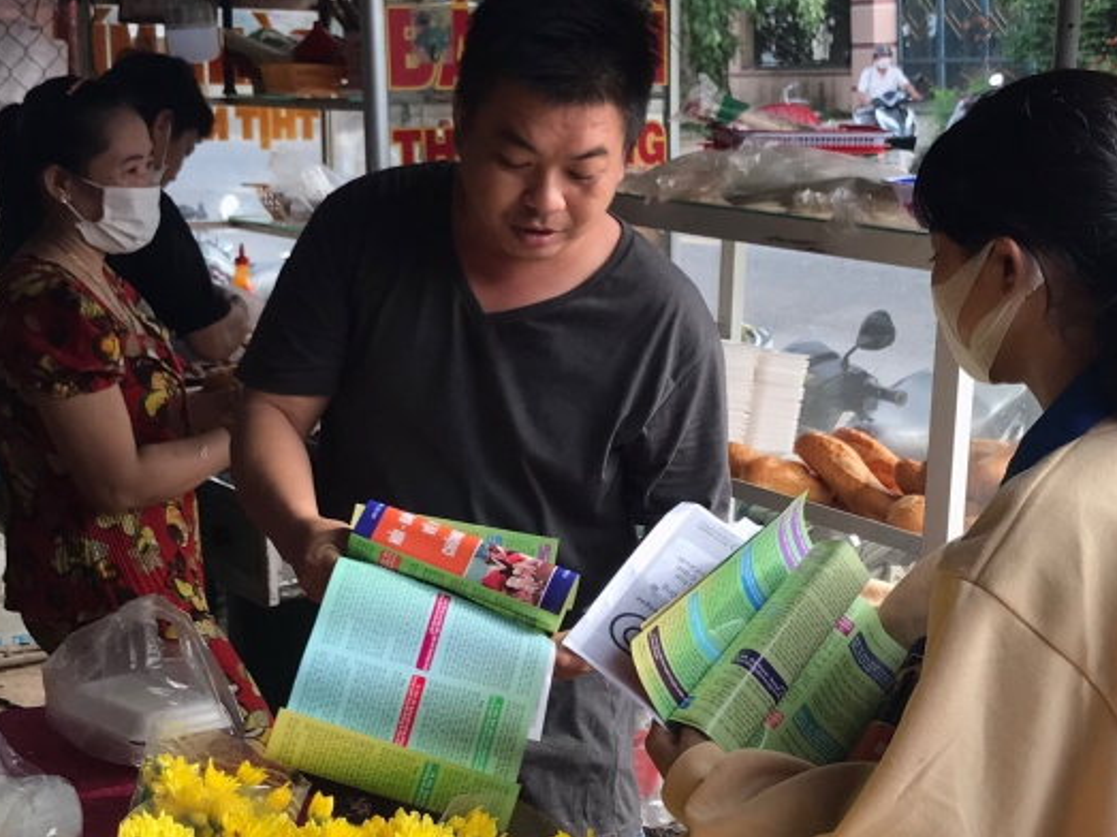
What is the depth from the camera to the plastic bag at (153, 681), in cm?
160.4
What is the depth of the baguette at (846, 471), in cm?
252.9
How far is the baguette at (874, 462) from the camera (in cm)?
259.6
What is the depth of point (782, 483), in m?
2.619
